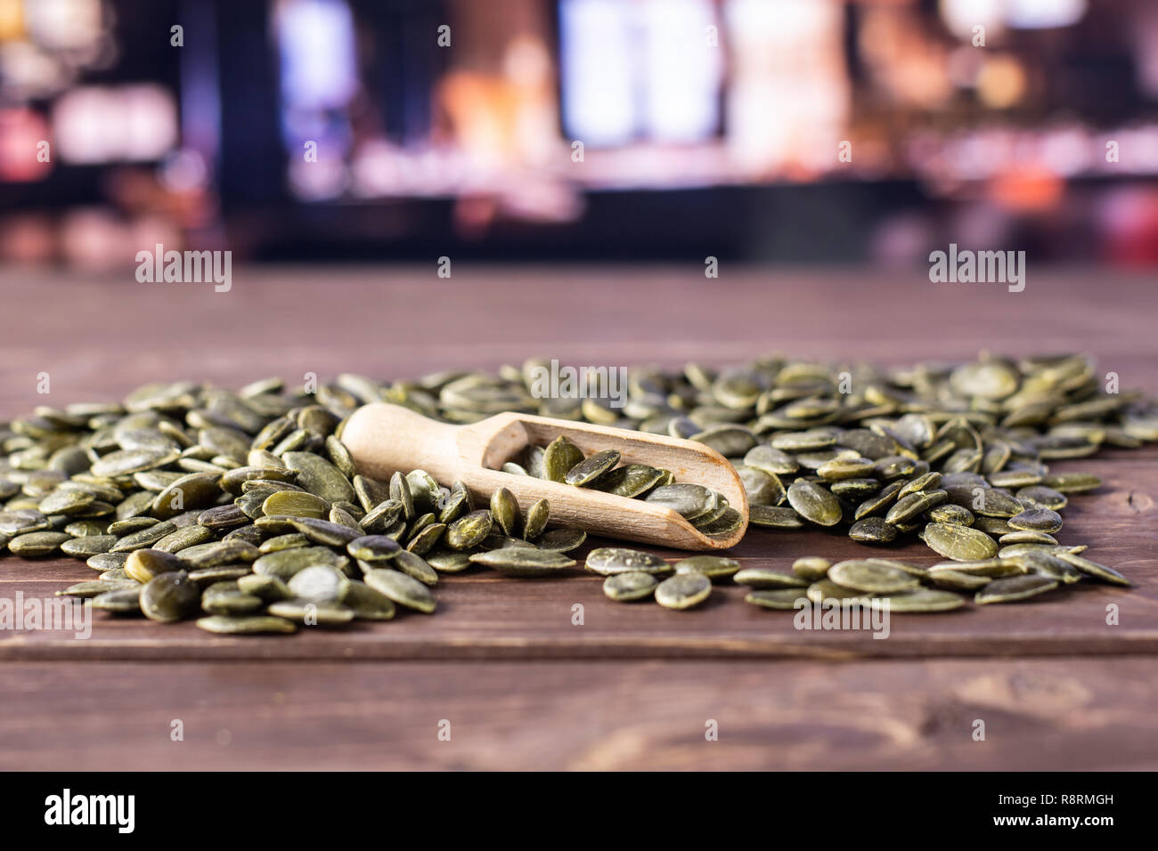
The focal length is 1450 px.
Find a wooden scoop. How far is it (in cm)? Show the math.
Position in the image: (571, 504)
Endpoints: (346, 431), (745, 507)
Apparent size = sqrt((745 - 346)**2 + (507 - 431)**2) = 406 px
Physical size ~ 6.7 cm
Depth = focal length * physical size / apparent size = 1450 * 6.7 / 406 = 23.9 cm
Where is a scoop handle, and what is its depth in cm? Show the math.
Position in the image: (401, 442)
Endpoints: (342, 430), (461, 457)
Apparent size = sqrt((461 - 342)**2 + (457 - 430)**2) = 122 px
Physical size ~ 2.1 cm
Depth = focal length * physical size / apparent size = 1450 * 2.1 / 122 = 25.0 cm
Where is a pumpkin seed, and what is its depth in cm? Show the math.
Position in the image: (524, 562)
Endpoints: (470, 558), (574, 564)
Apparent size = sqrt((574 - 470)**2 + (564 - 558)**2) = 104 px
Physical size ~ 1.6 cm
Depth = focal length * physical size / apparent size = 1450 * 1.6 / 104 = 22.3 cm
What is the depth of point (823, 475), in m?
0.245
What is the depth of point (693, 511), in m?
0.231
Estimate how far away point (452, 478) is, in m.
0.242
